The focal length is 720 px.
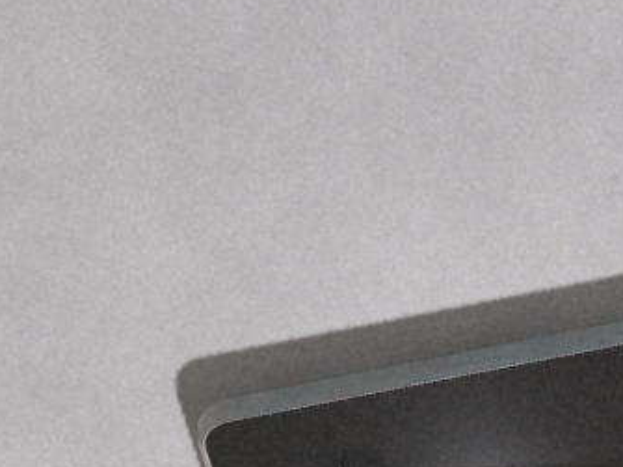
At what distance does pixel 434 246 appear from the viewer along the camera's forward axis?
186 mm

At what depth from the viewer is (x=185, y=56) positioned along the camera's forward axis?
5.99 inches

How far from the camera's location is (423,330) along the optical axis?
20.0cm

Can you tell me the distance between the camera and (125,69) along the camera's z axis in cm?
15.2

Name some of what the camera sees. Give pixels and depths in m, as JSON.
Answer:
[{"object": "phone", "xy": [477, 432], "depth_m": 0.211}]

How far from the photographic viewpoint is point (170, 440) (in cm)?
21.0

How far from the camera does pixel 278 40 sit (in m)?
0.153

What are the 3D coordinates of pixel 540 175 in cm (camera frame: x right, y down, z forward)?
(5.6, -1.4, 17.9)

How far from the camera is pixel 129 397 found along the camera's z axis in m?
0.200

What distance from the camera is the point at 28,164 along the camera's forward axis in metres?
0.161

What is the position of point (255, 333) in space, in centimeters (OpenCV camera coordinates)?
(-1.5, 2.6, 19.4)
